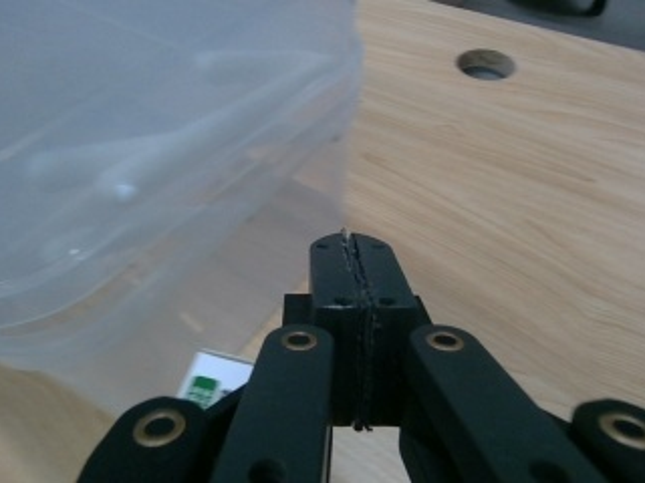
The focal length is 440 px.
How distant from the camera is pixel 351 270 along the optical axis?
0.328 feet

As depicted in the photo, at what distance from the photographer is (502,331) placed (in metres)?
0.231

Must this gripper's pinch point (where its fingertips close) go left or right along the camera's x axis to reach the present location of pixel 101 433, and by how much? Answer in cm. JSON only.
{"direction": "left", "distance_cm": 11.0}

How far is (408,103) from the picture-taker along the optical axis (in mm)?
351

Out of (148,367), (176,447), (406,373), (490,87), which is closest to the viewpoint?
(176,447)

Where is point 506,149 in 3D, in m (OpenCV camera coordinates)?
(0.131, -0.065, 0.314)

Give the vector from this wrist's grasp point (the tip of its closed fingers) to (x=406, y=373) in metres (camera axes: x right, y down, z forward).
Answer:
(0.009, 0.017, -0.035)

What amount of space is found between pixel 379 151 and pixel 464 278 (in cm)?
11.6

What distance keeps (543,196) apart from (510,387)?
0.842 feet

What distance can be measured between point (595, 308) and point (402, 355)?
202 millimetres

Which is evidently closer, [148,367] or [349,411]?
[349,411]

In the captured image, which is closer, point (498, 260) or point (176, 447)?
point (176, 447)

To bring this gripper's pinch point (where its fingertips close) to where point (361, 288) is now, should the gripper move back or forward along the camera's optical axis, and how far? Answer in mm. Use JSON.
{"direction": "back", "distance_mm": 21}

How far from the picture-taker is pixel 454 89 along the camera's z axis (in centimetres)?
36.1

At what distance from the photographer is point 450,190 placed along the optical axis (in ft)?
0.960

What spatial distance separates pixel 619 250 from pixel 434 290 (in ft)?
0.373

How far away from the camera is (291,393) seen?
62mm

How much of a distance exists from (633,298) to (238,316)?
214 mm

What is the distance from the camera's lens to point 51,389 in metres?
0.217

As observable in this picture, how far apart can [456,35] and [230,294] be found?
33.2cm

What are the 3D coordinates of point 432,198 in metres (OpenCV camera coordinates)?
(0.072, -0.028, 0.288)

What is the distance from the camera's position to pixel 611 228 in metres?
0.269

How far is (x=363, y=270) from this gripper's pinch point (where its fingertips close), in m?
0.016

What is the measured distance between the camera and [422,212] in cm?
28.1

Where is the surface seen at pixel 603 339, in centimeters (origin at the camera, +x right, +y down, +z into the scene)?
(14.3, 5.0, 22.6)

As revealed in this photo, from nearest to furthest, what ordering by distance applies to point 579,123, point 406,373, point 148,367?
point 406,373 → point 148,367 → point 579,123

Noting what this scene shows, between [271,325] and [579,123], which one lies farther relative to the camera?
[579,123]
